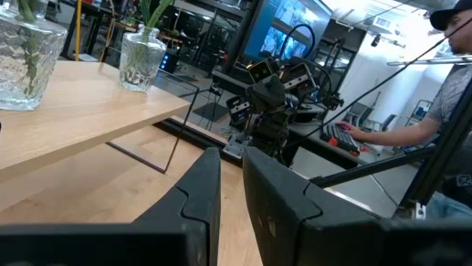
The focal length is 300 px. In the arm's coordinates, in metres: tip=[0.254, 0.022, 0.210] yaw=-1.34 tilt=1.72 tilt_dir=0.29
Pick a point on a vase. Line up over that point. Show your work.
Vase: at (15, 41)
Spot straight below the gripper: below the image
Error right in the image ≈ -0.169 m
Error up in the image ≈ 0.141 m
Image right, in the arm's axes = (cos(yaw), sin(yaw)) = (cos(-1.34), sin(-1.34)) = (0.229, -0.973)
Image up, in the arm's axes = (-sin(yaw), cos(yaw)) = (0.973, 0.229)
Move = error right · image right + error up · image up = -0.169 · (0.229, -0.973) + 0.141 · (0.973, 0.229) = (0.098, 0.197) m
New position = tip + move = (0.254, 0.022) + (0.098, 0.197) = (0.352, 0.219) m
Length of the move = √(0.098² + 0.197²) = 0.220 m
Lined up before the move (within 0.02 m)? 0.220 ≥ 0.02, so no
